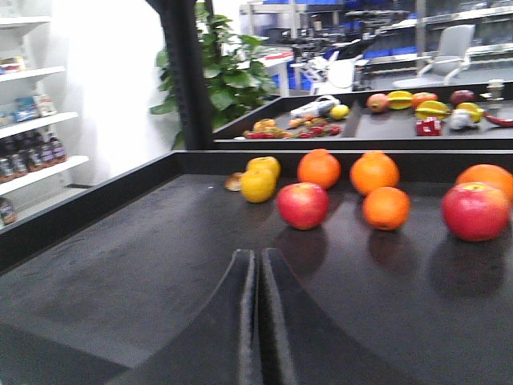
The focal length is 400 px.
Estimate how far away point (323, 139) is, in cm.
109.7
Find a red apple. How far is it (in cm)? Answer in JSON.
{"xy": [301, 202], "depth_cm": 72.0}
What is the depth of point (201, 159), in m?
1.16
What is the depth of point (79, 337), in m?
0.46
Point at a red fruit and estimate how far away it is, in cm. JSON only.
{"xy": [378, 102], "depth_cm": 156.0}
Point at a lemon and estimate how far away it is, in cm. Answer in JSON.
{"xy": [257, 182], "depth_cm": 88.7}
